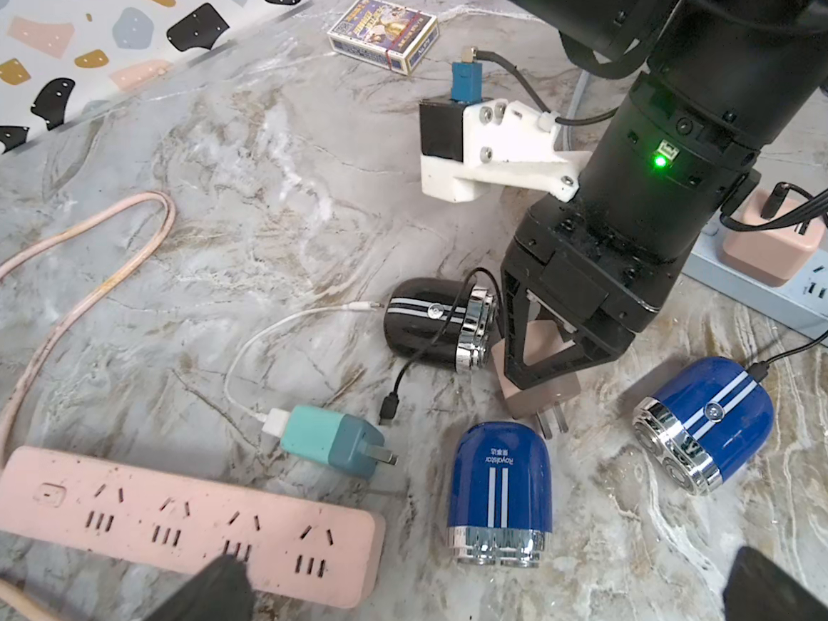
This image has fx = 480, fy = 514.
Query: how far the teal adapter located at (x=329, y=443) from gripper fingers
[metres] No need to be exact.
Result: approx. 0.19 metres
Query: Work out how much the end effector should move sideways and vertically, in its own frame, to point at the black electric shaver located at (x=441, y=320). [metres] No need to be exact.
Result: 0.03 metres left; 0.06 metres down
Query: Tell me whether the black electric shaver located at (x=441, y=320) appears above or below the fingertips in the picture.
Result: above
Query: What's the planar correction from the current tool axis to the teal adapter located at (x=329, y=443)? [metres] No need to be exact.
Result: 0.08 metres left; 0.09 metres down
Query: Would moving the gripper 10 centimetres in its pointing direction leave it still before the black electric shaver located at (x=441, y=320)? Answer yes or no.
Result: yes
